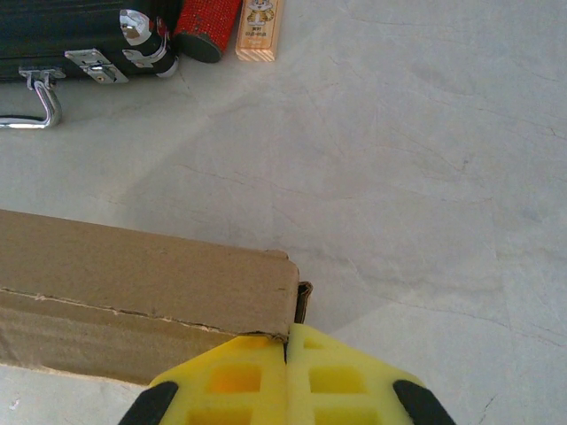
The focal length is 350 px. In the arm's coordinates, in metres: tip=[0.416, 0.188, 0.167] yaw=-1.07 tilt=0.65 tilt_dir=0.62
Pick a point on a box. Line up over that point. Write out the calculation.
Box: at (104, 301)
Going straight down, the gripper lands at: (305, 305)
Offset right in the picture ~ -0.049 m
Offset up in the picture ~ 0.012 m
Picture right, in the arm's axes = (cos(yaw), sin(yaw)) = (cos(-1.07), sin(-1.07)) = (0.480, -0.877)
Picture up, in the arm's axes = (-sin(yaw), cos(yaw)) = (0.877, 0.480)
Move = offset right * picture right + offset up * picture up = -0.049 * (0.480, -0.877) + 0.012 * (0.877, 0.480) = (-0.013, 0.049) m
New position = tip + move = (0.416, 0.188) + (-0.013, 0.049) = (0.403, 0.237) m
Length of the move = sqrt((-0.013)**2 + 0.049**2) = 0.051 m
Lined up to begin with (within 0.02 m)? 0.051 >= 0.02, so no
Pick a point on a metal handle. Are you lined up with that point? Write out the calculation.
Metal handle: at (40, 79)
Going straight down, the gripper lands at: (305, 305)
Offset right in the picture ~ -0.198 m
Offset up in the picture ~ 0.171 m
Picture right, in the arm's axes = (cos(yaw), sin(yaw)) = (cos(-1.07), sin(-1.07)) = (0.480, -0.877)
Picture up, in the arm's axes = (-sin(yaw), cos(yaw)) = (0.877, 0.480)
Move = offset right * picture right + offset up * picture up = -0.198 * (0.480, -0.877) + 0.171 * (0.877, 0.480) = (0.055, 0.256) m
New position = tip + move = (0.416, 0.188) + (0.055, 0.256) = (0.471, 0.444) m
Length of the move = sqrt(0.055**2 + 0.256**2) = 0.262 m
Lined up (within 0.02 m)? 0.262 >= 0.02, so no
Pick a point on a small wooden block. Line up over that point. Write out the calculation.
Small wooden block: at (260, 19)
Going straight down, the gripper lands at: (305, 305)
Offset right in the picture ~ -0.027 m
Offset up in the picture ~ 0.212 m
Picture right, in the arm's axes = (cos(yaw), sin(yaw)) = (cos(-1.07), sin(-1.07)) = (0.480, -0.877)
Picture up, in the arm's axes = (-sin(yaw), cos(yaw)) = (0.877, 0.480)
Move = offset right * picture right + offset up * picture up = -0.027 * (0.480, -0.877) + 0.212 * (0.877, 0.480) = (0.173, 0.125) m
New position = tip + move = (0.416, 0.188) + (0.173, 0.125) = (0.589, 0.313) m
Length of the move = sqrt(0.173**2 + 0.125**2) = 0.213 m
Lined up to begin with (within 0.02 m)? 0.213 >= 0.02, so no
